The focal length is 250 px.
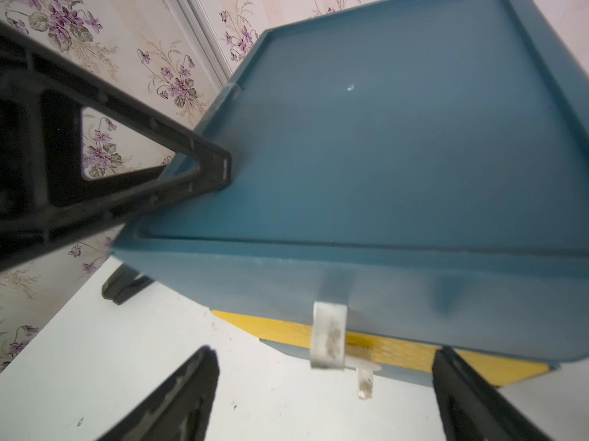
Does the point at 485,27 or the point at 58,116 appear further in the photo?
the point at 485,27

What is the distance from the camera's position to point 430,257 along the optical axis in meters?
0.068

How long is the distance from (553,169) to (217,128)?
0.163m

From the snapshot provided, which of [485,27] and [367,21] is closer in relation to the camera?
[485,27]

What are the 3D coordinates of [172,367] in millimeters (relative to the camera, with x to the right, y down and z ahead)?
(-147, 168, 320)

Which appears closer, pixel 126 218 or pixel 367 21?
pixel 126 218

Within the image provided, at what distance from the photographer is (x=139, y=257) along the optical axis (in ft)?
0.368

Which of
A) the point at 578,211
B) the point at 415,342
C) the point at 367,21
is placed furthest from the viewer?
the point at 367,21

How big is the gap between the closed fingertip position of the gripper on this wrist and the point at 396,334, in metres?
0.042

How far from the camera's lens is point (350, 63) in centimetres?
15.4

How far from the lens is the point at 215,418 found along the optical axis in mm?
270

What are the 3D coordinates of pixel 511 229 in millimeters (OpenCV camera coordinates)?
(63, 3, 66)

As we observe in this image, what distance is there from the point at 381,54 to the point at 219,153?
0.372ft

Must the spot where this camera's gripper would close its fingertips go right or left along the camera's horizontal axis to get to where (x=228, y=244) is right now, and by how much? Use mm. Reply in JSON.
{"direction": "left", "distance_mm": 34}

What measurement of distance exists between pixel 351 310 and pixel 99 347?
0.425m

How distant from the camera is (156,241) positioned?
0.358ft

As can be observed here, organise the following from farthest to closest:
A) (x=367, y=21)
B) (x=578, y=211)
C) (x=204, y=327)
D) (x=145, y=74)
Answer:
1. (x=145, y=74)
2. (x=204, y=327)
3. (x=367, y=21)
4. (x=578, y=211)

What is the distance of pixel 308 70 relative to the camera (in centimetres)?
16.5

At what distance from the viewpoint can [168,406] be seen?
0.071 metres

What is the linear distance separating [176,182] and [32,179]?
4.0cm

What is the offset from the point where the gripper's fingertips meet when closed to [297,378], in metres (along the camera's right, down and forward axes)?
(-0.005, 0.105, 0.167)

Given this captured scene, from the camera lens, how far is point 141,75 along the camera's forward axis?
1.719 feet

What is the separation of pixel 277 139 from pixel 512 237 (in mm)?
109

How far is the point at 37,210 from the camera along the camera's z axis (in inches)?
3.33

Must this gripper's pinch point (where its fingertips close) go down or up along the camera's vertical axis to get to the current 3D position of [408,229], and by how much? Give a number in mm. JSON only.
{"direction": "up", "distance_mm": 47}

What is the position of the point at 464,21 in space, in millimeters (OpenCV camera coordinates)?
(99, -108, 134)

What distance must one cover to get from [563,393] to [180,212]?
1.022 feet
